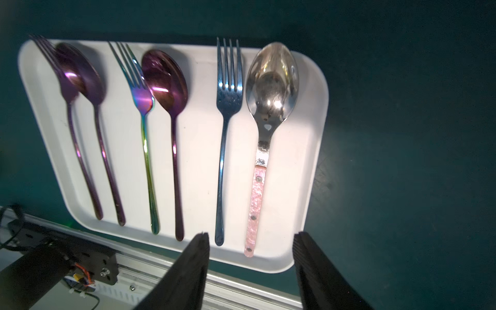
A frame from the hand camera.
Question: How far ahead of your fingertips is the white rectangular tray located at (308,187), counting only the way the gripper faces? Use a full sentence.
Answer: Counting only the direction the gripper points, the white rectangular tray located at (308,187) is ahead of the jaw tips by 7.3 cm.

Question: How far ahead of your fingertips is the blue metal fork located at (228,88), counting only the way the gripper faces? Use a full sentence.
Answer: Counting only the direction the gripper points, the blue metal fork located at (228,88) is ahead of the jaw tips by 9.6 cm.

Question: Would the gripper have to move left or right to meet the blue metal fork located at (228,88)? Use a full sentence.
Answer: Relative to the gripper, the blue metal fork located at (228,88) is on the left.

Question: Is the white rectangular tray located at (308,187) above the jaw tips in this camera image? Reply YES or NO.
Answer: YES.

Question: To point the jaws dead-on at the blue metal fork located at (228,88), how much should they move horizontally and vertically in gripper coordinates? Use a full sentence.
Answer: To center the blue metal fork located at (228,88) on the tool axis, the gripper moves 2.2 cm to the left and 6.6 cm up.

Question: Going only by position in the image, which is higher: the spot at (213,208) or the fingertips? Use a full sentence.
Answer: The spot at (213,208) is higher in the image.

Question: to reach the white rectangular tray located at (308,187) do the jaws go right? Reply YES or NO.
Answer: YES

